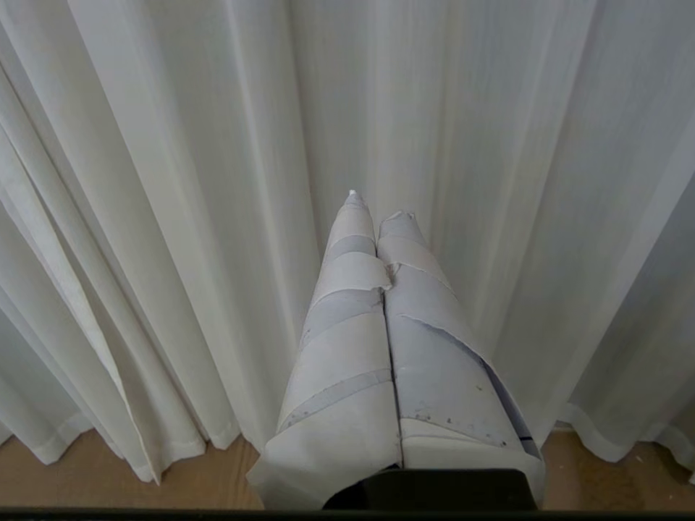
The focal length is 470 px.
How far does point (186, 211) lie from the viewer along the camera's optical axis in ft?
2.32

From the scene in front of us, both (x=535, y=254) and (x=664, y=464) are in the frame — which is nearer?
(x=535, y=254)

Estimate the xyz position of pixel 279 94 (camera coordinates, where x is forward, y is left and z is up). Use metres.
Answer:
(0.591, 0.085, 0.207)

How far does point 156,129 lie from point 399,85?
32.2 centimetres

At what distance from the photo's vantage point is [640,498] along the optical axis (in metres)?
1.12

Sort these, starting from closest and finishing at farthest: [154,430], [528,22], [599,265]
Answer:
[528,22]
[599,265]
[154,430]

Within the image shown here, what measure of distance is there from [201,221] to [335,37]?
327 mm

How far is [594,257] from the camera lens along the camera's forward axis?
2.526 feet

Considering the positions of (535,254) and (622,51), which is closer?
(622,51)

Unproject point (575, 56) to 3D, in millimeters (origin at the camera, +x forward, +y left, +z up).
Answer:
(523, -250, 223)

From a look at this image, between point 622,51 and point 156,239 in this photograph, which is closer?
point 622,51

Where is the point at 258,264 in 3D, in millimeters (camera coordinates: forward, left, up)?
(795, 149, -7)

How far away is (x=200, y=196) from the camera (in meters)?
0.68

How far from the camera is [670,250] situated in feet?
2.63

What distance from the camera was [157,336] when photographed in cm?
91.8

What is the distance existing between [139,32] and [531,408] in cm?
103.9

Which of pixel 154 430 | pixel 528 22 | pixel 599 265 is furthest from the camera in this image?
pixel 154 430

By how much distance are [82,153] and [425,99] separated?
1.537ft

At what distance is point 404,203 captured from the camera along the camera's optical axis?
678 mm

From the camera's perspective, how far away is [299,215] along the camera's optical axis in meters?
0.71

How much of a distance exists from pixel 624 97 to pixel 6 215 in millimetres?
869

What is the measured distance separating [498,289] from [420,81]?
0.37 metres

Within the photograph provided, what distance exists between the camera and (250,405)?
105.0 centimetres
